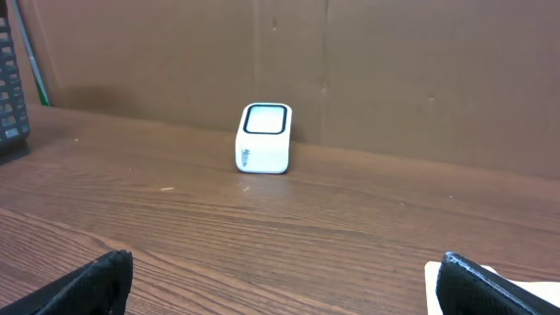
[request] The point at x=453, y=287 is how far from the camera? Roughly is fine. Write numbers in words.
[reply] Nine centimetres
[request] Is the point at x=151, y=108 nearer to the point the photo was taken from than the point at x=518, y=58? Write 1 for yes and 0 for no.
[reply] 0
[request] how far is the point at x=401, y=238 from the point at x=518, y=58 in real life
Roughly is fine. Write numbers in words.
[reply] Thirty-five centimetres
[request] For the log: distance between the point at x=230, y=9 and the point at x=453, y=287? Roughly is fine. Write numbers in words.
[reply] Sixty-four centimetres
